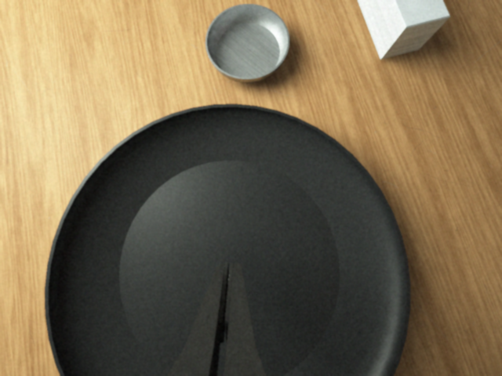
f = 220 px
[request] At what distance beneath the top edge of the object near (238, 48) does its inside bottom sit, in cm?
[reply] 1.2 centimetres.
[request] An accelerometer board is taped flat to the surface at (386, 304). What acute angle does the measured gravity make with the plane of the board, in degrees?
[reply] 59°.
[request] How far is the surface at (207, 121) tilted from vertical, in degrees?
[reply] 55°.
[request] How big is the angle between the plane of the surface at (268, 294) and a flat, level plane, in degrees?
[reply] 0°.
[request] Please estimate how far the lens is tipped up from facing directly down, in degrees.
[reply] 8°.
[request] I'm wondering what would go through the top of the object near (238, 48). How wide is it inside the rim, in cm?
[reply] 6.7 centimetres.
